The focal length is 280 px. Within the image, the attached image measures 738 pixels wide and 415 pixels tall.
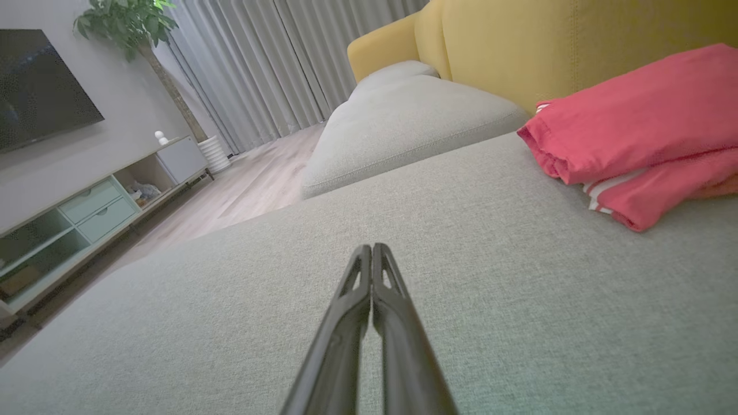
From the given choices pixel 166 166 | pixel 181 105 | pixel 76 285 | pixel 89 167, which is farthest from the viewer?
pixel 181 105

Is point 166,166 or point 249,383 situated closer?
point 249,383

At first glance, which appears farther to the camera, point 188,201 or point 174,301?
point 188,201

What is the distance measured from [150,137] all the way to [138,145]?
0.184 metres

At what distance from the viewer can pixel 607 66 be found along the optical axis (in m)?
0.453

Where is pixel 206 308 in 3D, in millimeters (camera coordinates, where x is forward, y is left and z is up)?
(281, 163, -78)

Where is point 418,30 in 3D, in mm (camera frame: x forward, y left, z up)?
(2068, -357, 1473)

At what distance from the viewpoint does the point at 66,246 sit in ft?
5.390

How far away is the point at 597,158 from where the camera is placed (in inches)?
7.74

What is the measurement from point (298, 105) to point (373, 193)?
3.586 meters

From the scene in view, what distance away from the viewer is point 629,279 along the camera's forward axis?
0.160 meters

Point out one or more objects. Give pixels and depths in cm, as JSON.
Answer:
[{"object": "garment", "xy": [640, 138], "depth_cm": 19.1}, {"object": "TV cabinet", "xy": [86, 212], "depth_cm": 172.6}]

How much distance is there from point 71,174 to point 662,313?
9.633 feet

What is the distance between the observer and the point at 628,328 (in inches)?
5.56

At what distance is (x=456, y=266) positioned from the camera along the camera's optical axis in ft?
0.688

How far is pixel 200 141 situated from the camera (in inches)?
122.19

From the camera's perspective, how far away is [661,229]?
179 millimetres

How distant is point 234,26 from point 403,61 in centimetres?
212.9
